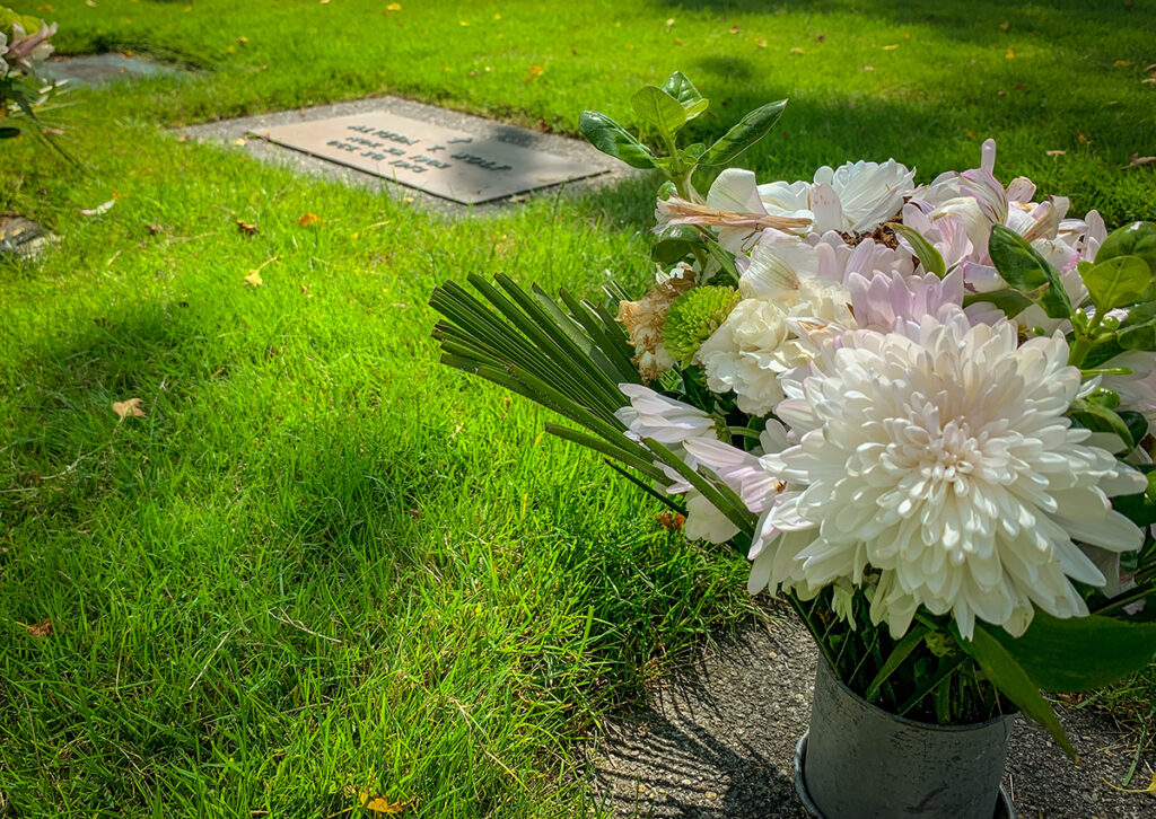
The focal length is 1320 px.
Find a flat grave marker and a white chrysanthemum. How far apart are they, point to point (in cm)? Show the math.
Flat grave marker: at (431, 156), depth ≈ 194.2 cm
White chrysanthemum: at (947, 477), depth ≈ 46.6 cm
Difference in the image plane ≈ 52.6 cm
Depth difference = 194.2 − 46.6 = 147.6 cm
Straight-line distance = √(difference in the image plane² + depth difference²) = √(52.6² + 147.6²) = 156.7 cm
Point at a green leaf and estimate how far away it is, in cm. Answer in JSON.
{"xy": [1013, 680], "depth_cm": 50.3}
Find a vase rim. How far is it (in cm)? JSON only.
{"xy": [909, 719], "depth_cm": 63.7}
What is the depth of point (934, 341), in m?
0.485
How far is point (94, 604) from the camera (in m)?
0.893
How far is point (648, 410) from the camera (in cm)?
56.5
